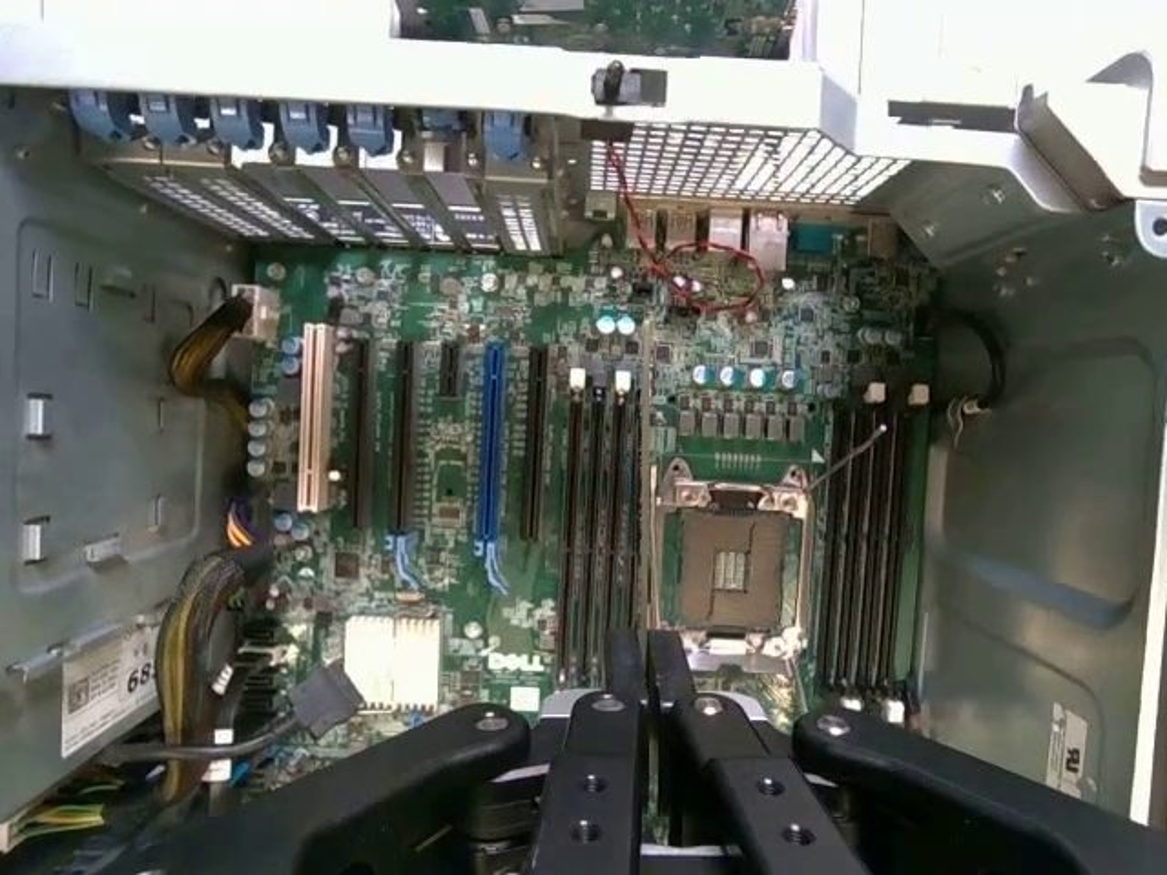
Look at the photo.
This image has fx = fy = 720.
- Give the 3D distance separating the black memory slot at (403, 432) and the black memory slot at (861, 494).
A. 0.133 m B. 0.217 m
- B.
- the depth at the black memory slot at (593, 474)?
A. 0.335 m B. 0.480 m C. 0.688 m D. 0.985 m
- A.
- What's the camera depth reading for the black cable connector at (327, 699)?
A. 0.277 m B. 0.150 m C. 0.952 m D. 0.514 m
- A.
